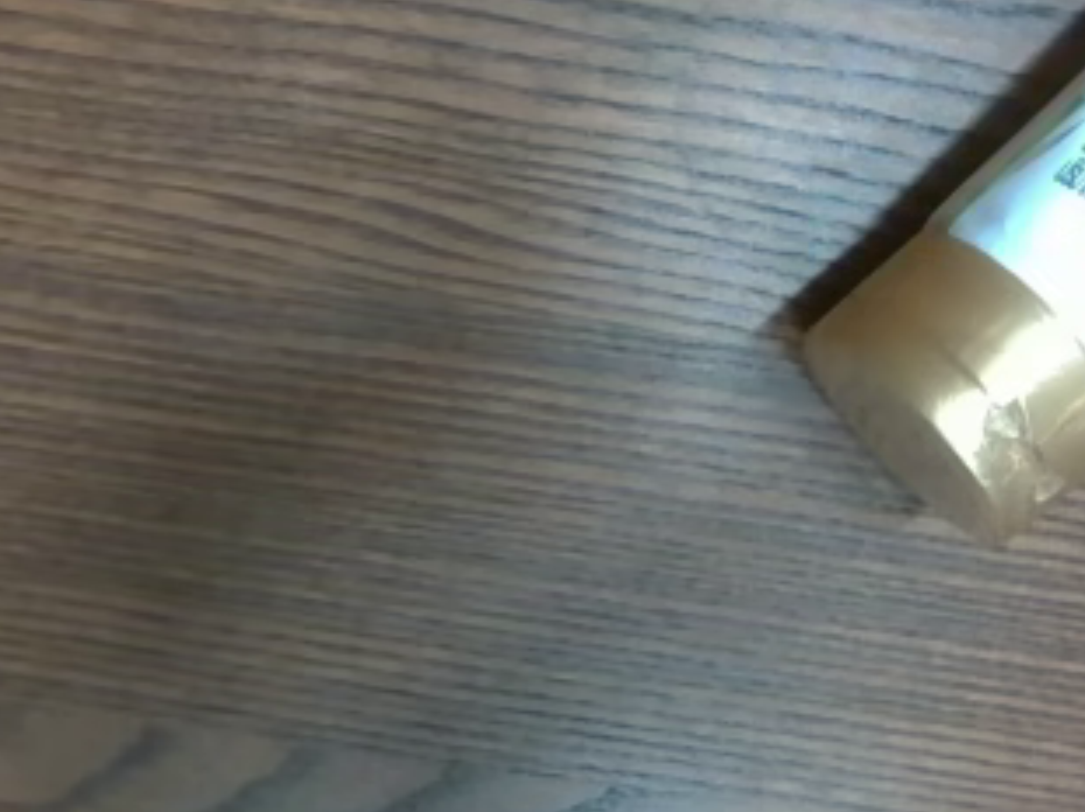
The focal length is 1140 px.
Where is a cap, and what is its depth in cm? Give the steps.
Position in the image: (960, 379)
Edges: (870, 277), (1061, 491)
Size in pixels = √((1061 - 870)² + (491 - 277)²) = 287 px
Actual size ≈ 4.5 cm
Distance = focal length × actual size / size in pixels = 1140 × 4.5 / 287 = 17.9 cm
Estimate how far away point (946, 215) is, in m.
0.19
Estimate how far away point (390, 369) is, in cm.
21.9
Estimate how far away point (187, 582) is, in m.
0.23
